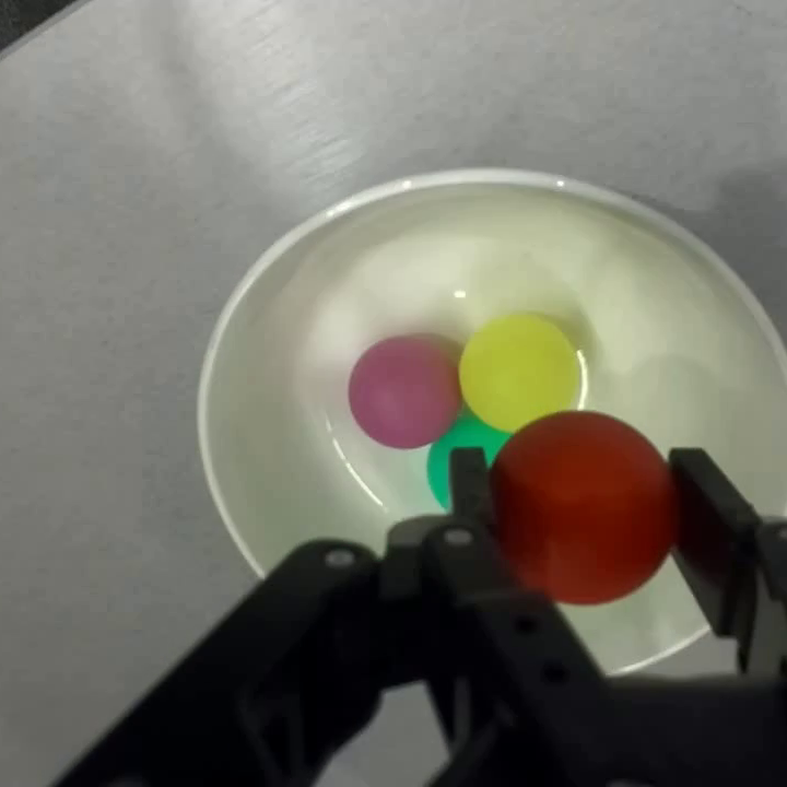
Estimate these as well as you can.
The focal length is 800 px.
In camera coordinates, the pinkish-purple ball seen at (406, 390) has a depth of 10 inches.
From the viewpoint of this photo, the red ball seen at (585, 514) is 6 inches away.
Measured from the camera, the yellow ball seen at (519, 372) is 10 inches away.
